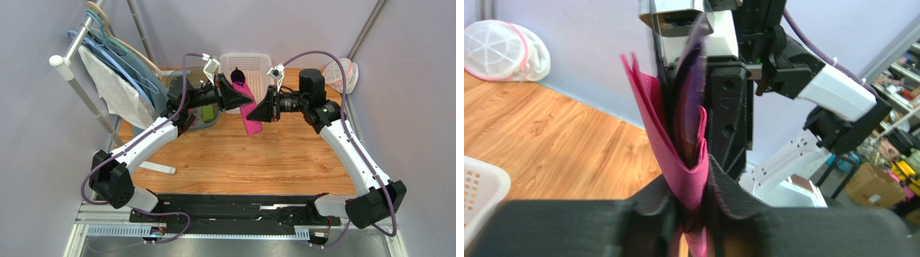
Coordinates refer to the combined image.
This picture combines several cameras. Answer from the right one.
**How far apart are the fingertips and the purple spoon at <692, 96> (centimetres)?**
7.1 cm.

